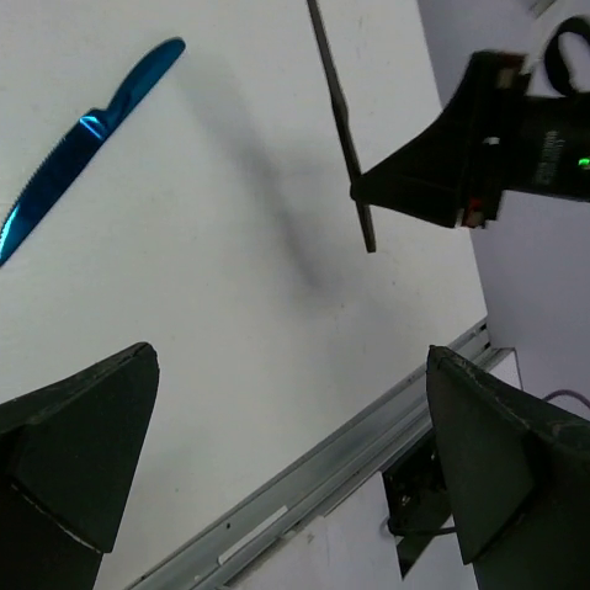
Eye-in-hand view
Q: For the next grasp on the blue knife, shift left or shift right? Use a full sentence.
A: Relative to the gripper, the blue knife is on the left.
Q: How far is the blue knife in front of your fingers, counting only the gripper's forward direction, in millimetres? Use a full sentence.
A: The axial distance from the jaws to the blue knife is 187 millimetres.
